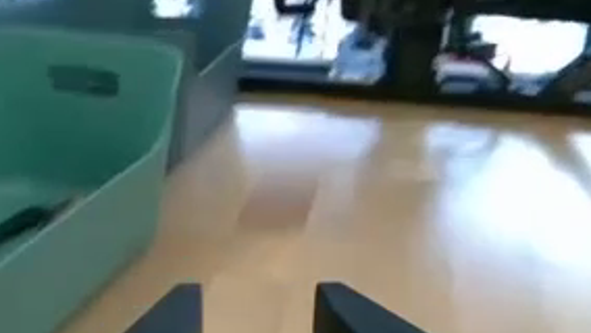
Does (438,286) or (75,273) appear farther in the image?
(438,286)

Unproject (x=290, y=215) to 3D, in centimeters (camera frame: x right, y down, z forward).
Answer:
(-0.5, 3.5, 48.2)

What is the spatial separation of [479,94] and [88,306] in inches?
19.20

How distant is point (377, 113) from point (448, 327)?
0.355 metres

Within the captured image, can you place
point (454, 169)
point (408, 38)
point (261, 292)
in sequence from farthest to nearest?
1. point (408, 38)
2. point (454, 169)
3. point (261, 292)

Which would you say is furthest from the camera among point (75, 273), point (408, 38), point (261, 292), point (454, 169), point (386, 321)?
point (408, 38)

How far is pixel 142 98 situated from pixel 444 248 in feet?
0.720

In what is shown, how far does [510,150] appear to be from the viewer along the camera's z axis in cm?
62.1

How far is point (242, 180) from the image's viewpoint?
1.750 ft

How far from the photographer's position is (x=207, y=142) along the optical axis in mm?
598

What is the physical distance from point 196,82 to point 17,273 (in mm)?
285

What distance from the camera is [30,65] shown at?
0.464 meters

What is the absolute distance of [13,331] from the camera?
0.937 ft

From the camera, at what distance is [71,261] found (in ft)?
1.048

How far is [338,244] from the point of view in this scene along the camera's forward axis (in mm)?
446

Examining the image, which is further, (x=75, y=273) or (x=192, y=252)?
(x=192, y=252)

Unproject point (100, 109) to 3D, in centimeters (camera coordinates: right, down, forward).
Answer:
(-13.7, -4.0, 45.9)

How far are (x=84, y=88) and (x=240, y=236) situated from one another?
0.151 metres

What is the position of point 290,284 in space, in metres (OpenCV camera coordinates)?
(-0.004, 0.069, 0.395)

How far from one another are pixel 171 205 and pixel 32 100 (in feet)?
0.418

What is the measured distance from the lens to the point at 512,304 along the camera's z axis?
15.53 inches

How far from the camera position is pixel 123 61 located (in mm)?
441

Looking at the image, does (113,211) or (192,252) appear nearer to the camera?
(113,211)
